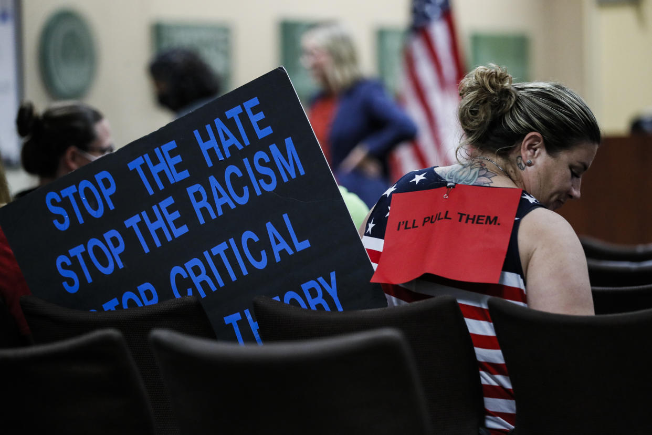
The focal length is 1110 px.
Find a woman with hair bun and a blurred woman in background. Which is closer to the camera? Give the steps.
Woman with hair bun: pixel (61, 139), depth ≈ 283.0 cm
Blurred woman in background: pixel (352, 114), depth ≈ 388.8 cm
Comparison: 283.0 < 388.8
Answer: woman with hair bun
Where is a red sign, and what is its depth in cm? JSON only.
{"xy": [448, 234], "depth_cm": 206.9}
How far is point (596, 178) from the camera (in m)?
4.34
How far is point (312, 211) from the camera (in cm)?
212.1
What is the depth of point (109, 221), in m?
2.17
